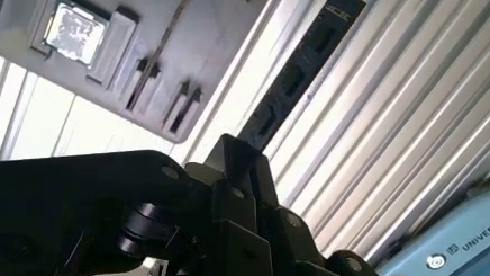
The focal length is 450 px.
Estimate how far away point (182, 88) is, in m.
0.335
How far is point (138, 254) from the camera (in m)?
0.105
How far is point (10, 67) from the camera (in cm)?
33.6
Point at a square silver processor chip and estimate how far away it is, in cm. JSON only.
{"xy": [74, 33], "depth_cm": 30.7}
